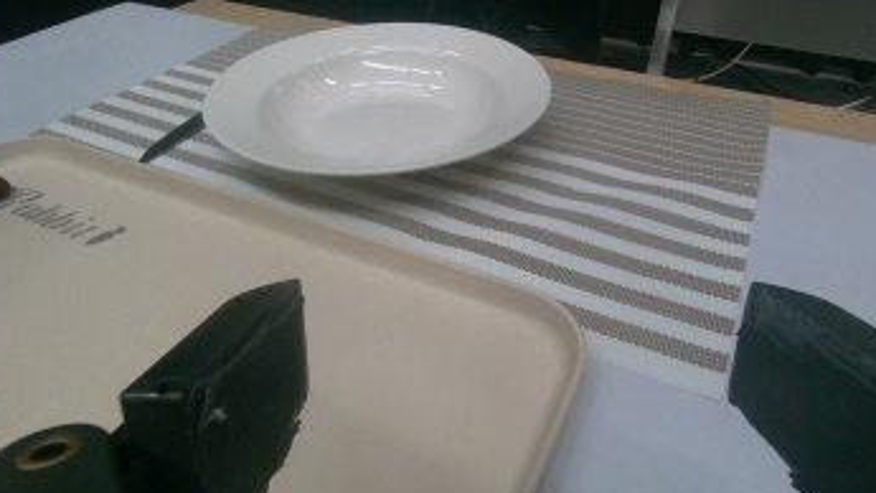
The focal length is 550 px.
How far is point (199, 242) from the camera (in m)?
0.28
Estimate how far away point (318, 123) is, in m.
0.37
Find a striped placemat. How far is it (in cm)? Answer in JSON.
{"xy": [597, 214], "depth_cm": 30.1}
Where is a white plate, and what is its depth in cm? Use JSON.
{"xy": [379, 100], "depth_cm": 39.2}
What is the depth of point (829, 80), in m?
1.82
